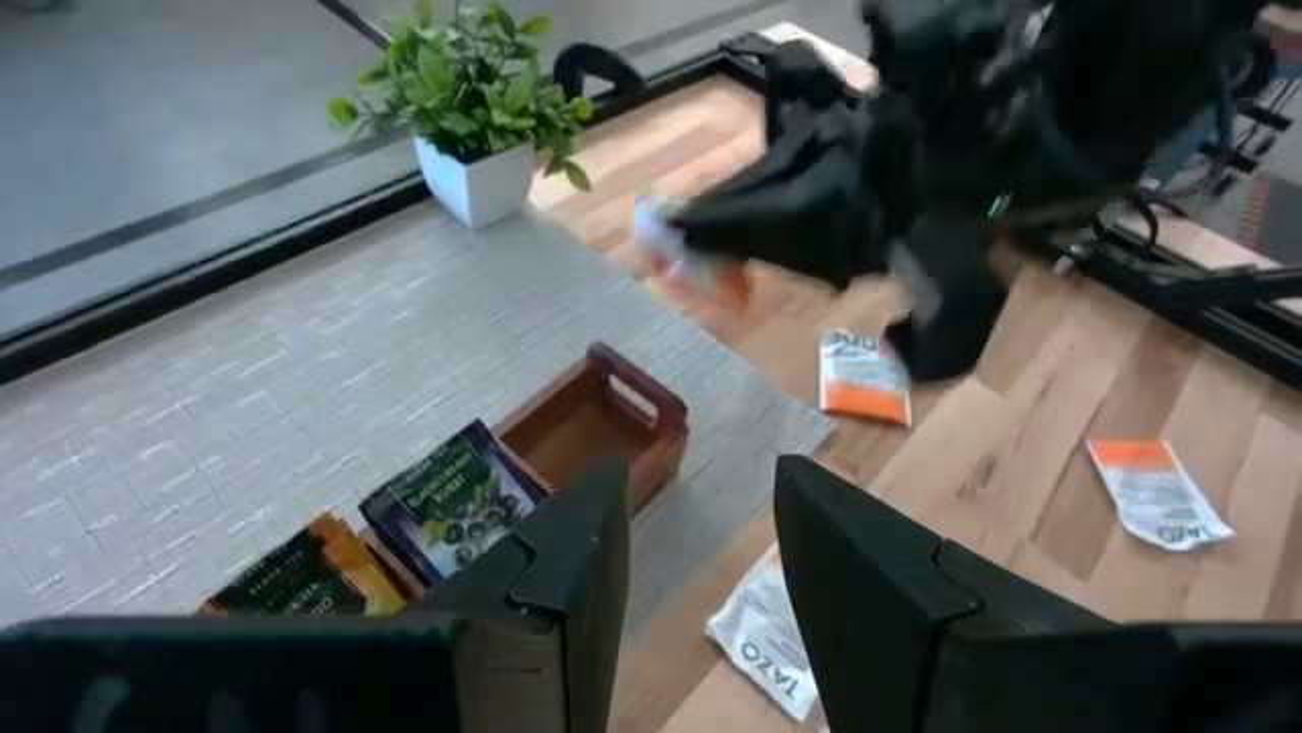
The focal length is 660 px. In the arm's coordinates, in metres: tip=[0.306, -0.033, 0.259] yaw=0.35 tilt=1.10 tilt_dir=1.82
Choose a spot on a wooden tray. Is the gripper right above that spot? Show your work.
Wooden tray: pixel (603, 414)
Spot straight below the gripper: below the picture
Gap right in the picture ≈ 0.000 m
Gap up in the picture ≈ 0.198 m
Picture right, in the arm's axes = (cos(yaw), sin(yaw)) = (cos(0.35), sin(0.35)) = (0.939, 0.343)
Picture up, in the arm's axes = (-sin(yaw), cos(yaw)) = (-0.343, 0.939)
Move = gap right * picture right + gap up * picture up = 0.000 * (0.939, 0.343) + 0.198 * (-0.343, 0.939) = (-0.068, 0.186) m
Goal = tip + move = (0.306, -0.033) + (-0.068, 0.186) = (0.238, 0.153) m
Length of the move = sqrt((-0.068)^2 + 0.186^2) = 0.198 m
Lined up (within 0.02 m)? 0.198 >= 0.02, so no
